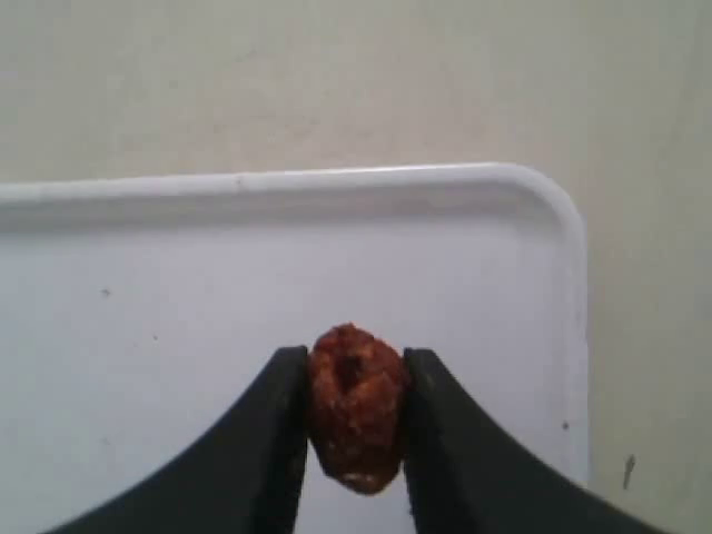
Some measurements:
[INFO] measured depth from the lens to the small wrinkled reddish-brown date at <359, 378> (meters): 0.101
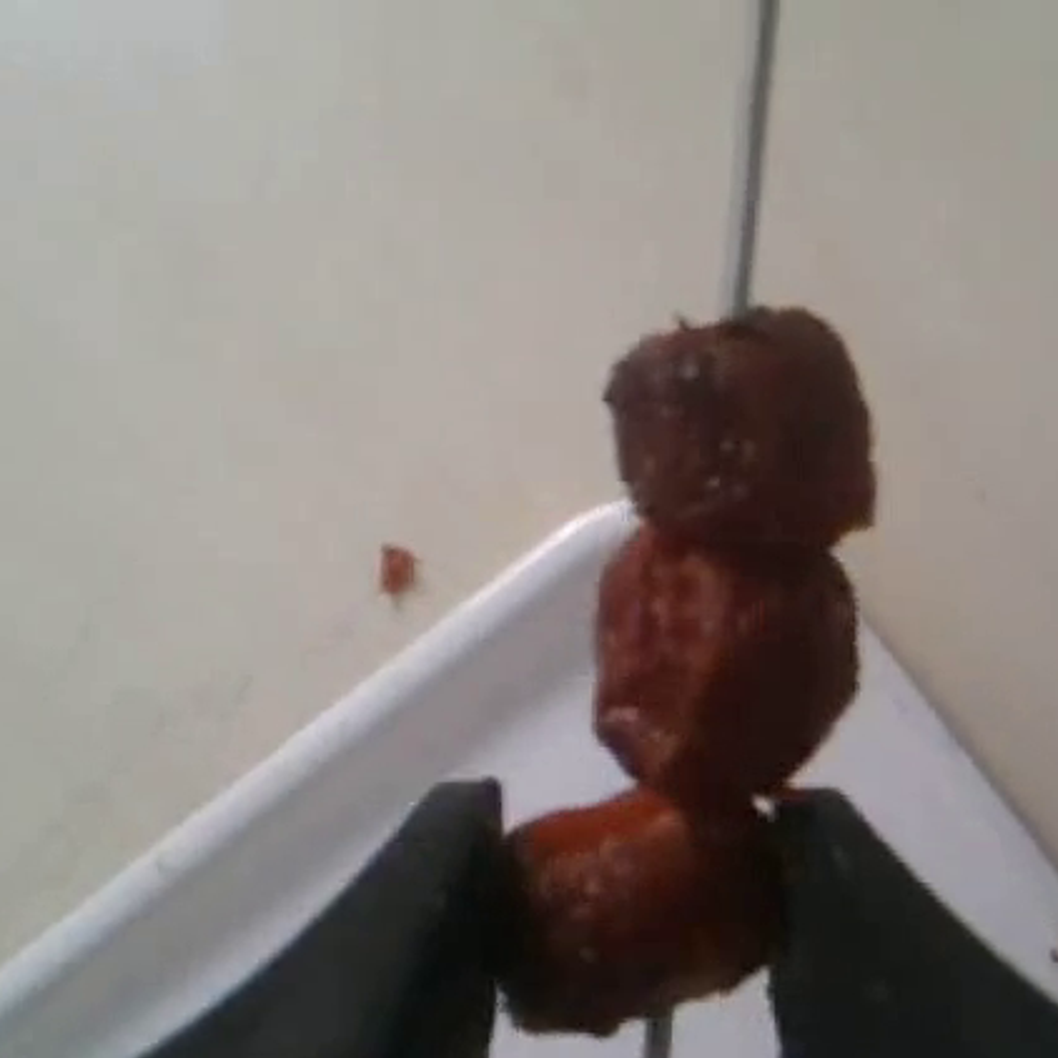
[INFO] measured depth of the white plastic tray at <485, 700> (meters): 0.208
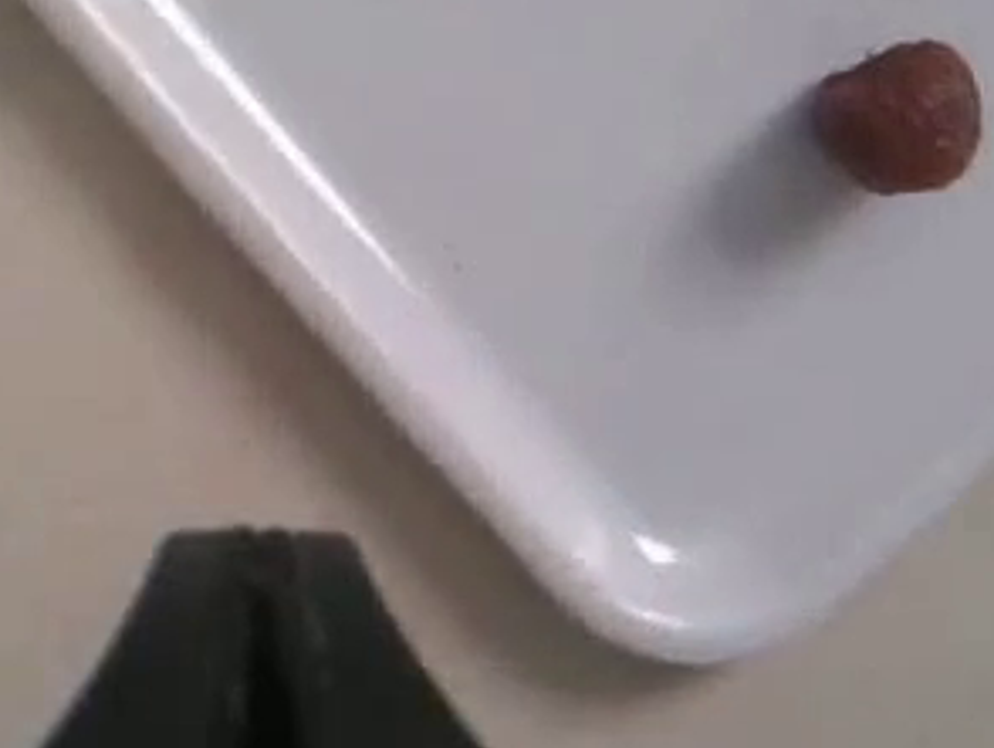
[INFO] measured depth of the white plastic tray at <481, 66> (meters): 0.263
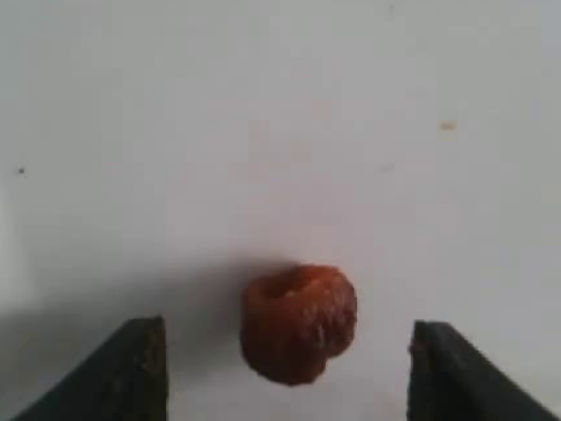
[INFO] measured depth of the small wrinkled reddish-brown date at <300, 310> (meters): 0.119
